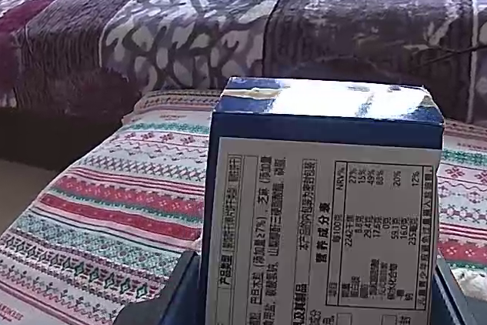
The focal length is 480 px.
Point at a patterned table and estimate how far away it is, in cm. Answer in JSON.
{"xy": [91, 252], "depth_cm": 38.5}
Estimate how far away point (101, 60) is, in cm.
68.8
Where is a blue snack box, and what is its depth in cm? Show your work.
Position in the image: (318, 275)
Edges: (202, 269), (430, 284)
Apparent size = √((430 − 202)² + (284 − 269)²) = 228 px
True size ≈ 5.3 cm
Distance from the camera = focal length × true size / apparent size = 480 × 5.3 / 228 = 11.2 cm
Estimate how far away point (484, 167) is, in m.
0.431
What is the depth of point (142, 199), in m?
0.435
